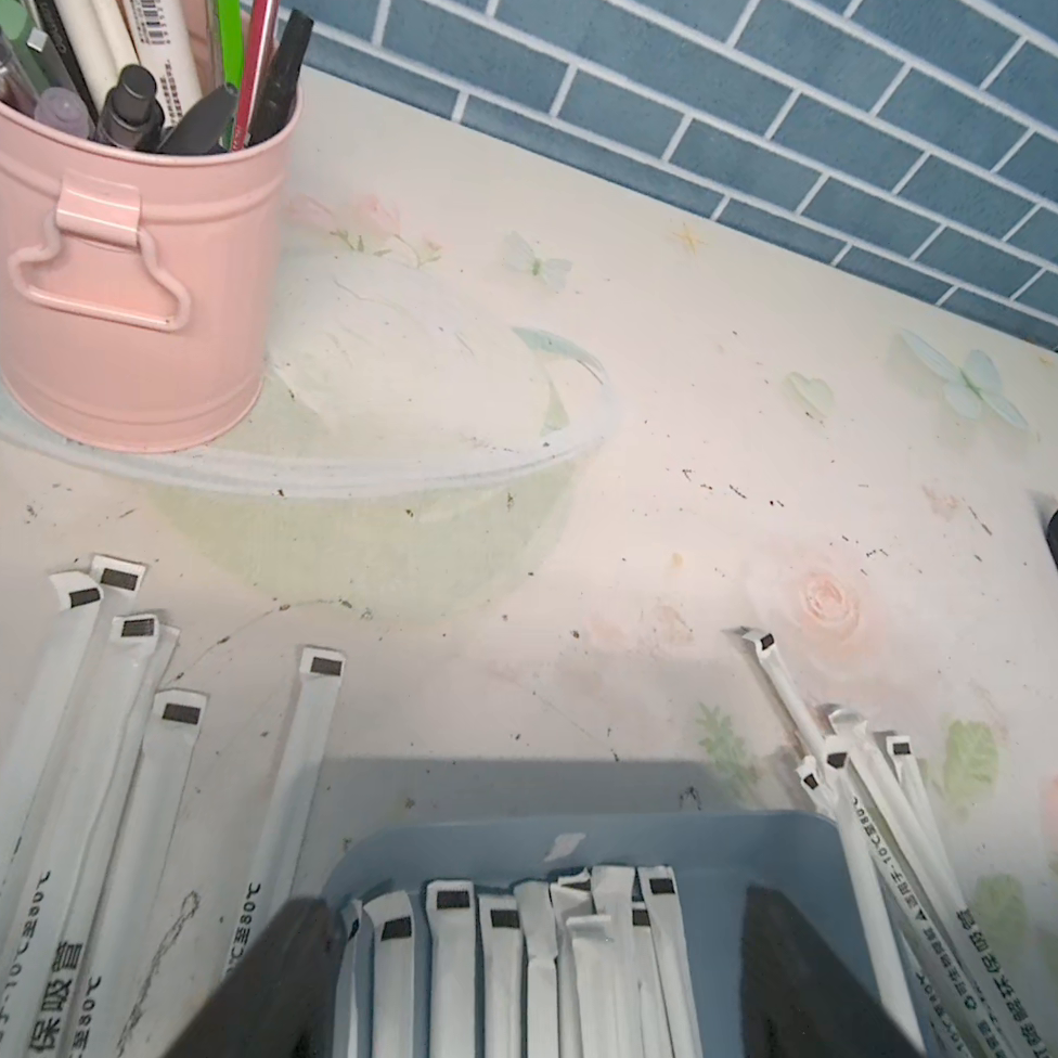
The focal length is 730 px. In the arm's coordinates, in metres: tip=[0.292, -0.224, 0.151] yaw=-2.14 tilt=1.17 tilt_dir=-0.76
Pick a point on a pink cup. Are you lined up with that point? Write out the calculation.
Pink cup: pixel (126, 246)
Where the gripper would land, going straight down: (313, 1005)
Error right in the picture ≈ -0.094 m
Error up in the picture ≈ 0.151 m
Picture right, in the arm's axes = (cos(yaw), sin(yaw)) = (cos(-2.14), sin(-2.14)) = (-0.539, -0.842)
Picture up, in the arm's axes = (-sin(yaw), cos(yaw)) = (0.842, -0.539)
Move = error right × picture right + error up × picture up = -0.094 × (-0.539, -0.842) + 0.151 × (0.842, -0.539) = (0.178, -0.002) m
New position = tip + move = (0.292, -0.224) + (0.178, -0.002) = (0.470, -0.226) m
Distance to move = √(0.178² + (-0.002)²) = 0.178 m
Lined up (within 0.02 m)? 0.178 ≥ 0.02, so no
